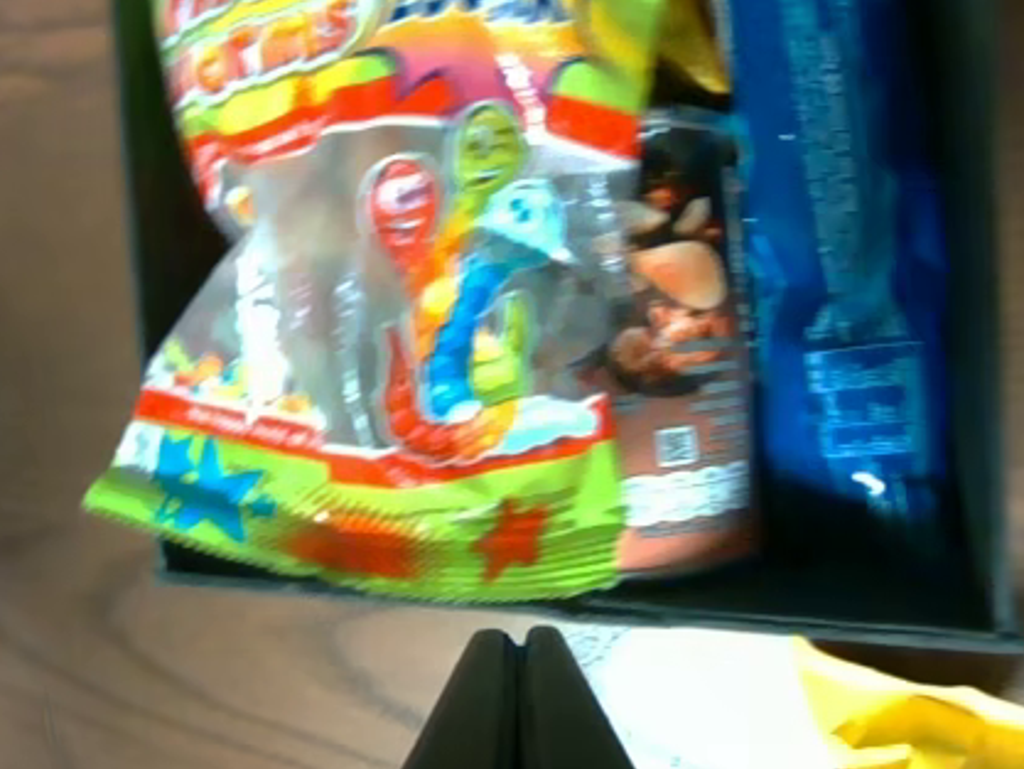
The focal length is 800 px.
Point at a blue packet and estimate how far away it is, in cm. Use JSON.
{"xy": [848, 276], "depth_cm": 16.8}
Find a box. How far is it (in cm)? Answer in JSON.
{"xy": [826, 585], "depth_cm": 16.2}
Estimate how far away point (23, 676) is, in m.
0.354
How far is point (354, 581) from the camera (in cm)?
17.8
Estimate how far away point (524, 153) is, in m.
0.157
